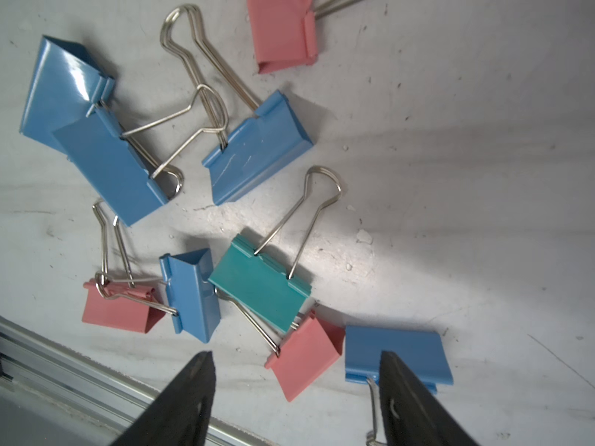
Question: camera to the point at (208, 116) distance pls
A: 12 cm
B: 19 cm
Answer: A

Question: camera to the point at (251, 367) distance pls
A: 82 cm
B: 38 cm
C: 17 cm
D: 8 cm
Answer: C

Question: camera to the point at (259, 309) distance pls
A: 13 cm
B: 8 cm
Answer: A

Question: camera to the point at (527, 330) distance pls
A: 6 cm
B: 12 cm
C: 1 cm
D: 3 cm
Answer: B

